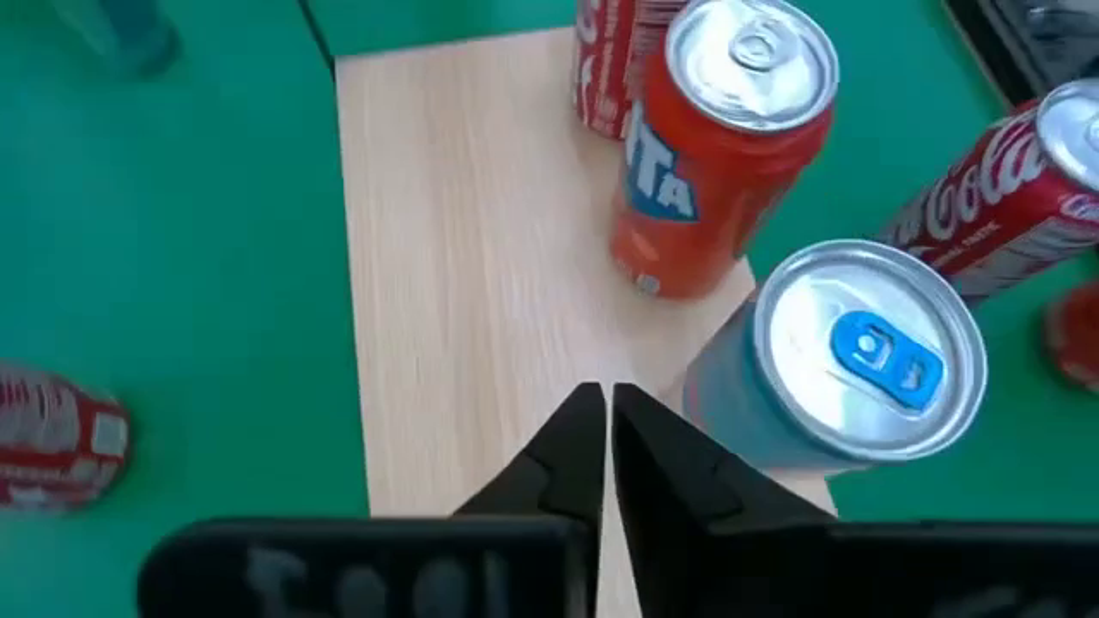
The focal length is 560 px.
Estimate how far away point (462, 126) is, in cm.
30.9
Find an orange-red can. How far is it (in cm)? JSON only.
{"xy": [730, 119], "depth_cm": 16.3}
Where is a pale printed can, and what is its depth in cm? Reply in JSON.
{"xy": [837, 376], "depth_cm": 12.4}
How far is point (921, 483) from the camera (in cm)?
29.0
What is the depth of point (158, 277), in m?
0.325
